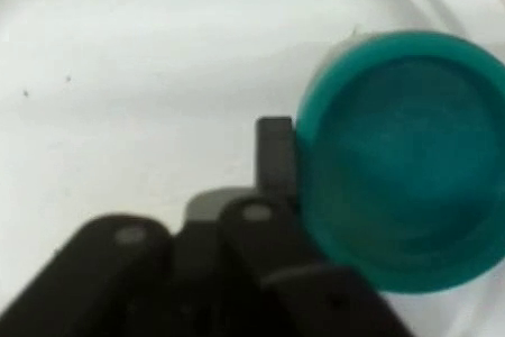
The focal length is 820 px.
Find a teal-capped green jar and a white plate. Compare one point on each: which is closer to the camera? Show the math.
Teal-capped green jar: at (418, 121), depth ≈ 16.4 cm
White plate: at (103, 12), depth ≈ 24.6 cm
Depths: 16.4 < 24.6
Closer: teal-capped green jar
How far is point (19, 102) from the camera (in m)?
0.255
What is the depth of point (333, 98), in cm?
16.0
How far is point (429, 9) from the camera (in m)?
0.230
